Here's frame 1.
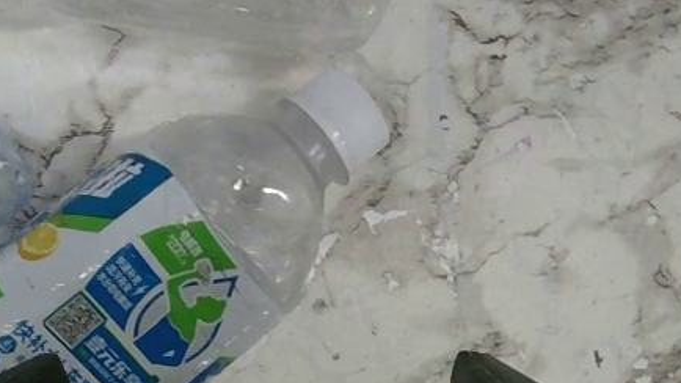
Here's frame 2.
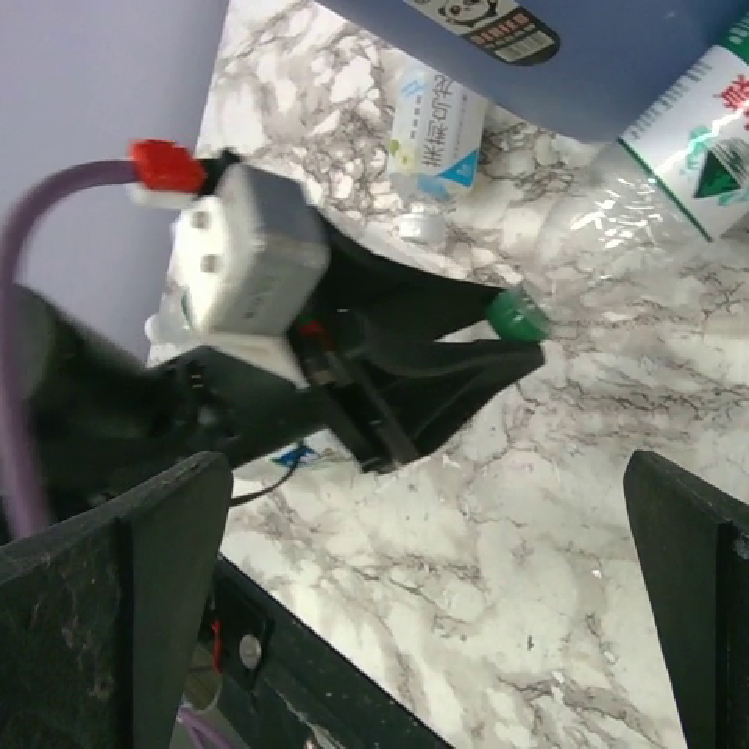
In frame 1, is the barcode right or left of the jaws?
left
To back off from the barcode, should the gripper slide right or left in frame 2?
left
